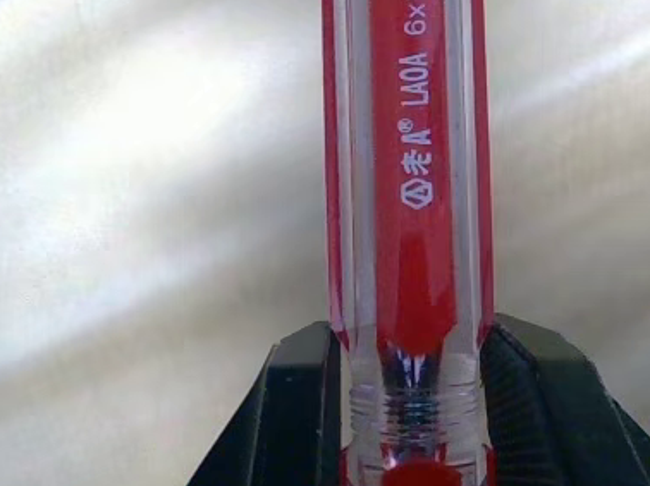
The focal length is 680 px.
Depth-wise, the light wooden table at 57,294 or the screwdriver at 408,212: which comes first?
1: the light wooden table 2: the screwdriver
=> 2
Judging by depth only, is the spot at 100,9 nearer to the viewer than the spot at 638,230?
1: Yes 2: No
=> 2
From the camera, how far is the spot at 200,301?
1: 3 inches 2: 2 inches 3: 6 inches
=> 3
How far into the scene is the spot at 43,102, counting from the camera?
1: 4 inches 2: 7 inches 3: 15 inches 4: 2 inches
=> 2
